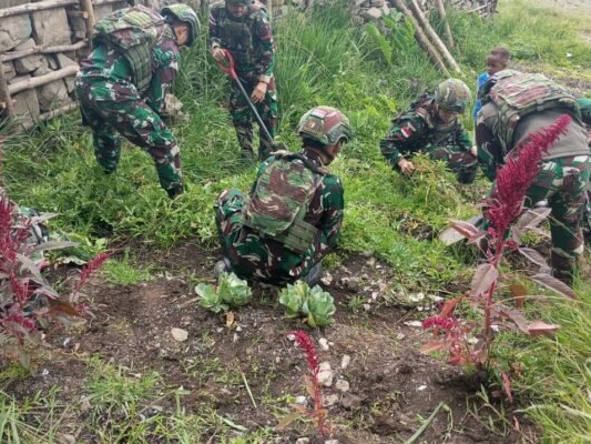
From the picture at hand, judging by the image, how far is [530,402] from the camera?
232cm

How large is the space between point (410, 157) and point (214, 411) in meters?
3.00

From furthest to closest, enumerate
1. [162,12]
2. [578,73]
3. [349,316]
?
[578,73]
[162,12]
[349,316]

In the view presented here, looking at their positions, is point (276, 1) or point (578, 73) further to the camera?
point (578, 73)

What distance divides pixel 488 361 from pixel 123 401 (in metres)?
1.48

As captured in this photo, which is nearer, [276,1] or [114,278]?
[114,278]

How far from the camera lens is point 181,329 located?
9.90 feet

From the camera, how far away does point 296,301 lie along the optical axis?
2993mm

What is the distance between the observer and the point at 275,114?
5.37 metres

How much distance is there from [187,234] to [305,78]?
305 cm

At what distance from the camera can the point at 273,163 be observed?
3084 millimetres

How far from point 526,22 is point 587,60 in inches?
74.9

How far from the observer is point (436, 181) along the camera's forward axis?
4.42m

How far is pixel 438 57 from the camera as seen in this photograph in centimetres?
799

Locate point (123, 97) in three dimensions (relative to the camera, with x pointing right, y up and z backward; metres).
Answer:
(-1.14, 0.83, -3.93)

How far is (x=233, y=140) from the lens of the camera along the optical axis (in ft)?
17.7

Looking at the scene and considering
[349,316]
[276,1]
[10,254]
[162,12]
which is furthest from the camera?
[276,1]

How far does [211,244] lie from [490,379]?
2.04 metres

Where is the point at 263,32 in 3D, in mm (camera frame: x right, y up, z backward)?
(-273, 1600, -5050)

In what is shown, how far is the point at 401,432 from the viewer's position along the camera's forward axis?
7.65ft

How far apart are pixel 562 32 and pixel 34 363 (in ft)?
34.0

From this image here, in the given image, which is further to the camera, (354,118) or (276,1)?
(276,1)

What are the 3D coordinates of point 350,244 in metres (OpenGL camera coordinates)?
(0.36, -0.15, -3.88)
